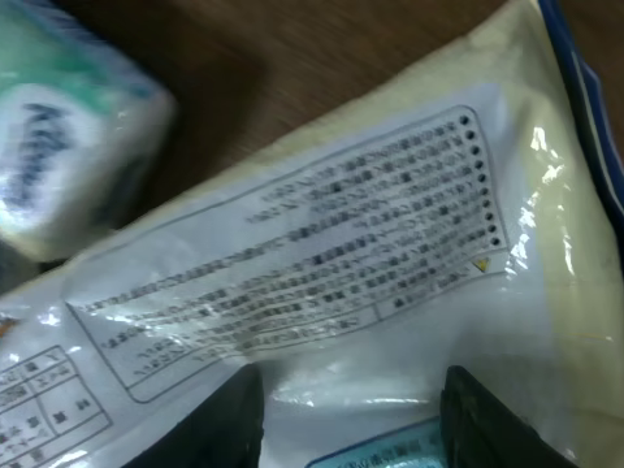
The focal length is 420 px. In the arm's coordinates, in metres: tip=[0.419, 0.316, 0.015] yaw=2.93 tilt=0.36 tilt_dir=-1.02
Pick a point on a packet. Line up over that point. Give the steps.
Packet: at (57, 115)
Spot straight below the gripper: (357, 374)
Offset right in the picture ≈ -0.068 m
Offset up in the picture ≈ 0.060 m
Picture right, in the arm's axes = (cos(yaw), sin(yaw)) = (cos(2.93), sin(2.93)) = (-0.978, 0.210)
Picture up, in the arm's axes = (-sin(yaw), cos(yaw)) = (-0.210, -0.978)
Move = offset right × picture right + offset up × picture up = -0.068 × (-0.978, 0.210) + 0.060 × (-0.210, -0.978) = (0.054, -0.073) m
Target = tip + move = (0.419, 0.316) + (0.054, -0.073) = (0.473, 0.243) m
Distance to move = √(0.054² + (-0.073)²) = 0.091 m
Already lined up (within 0.02 m)? 0.091 ≥ 0.02, so no
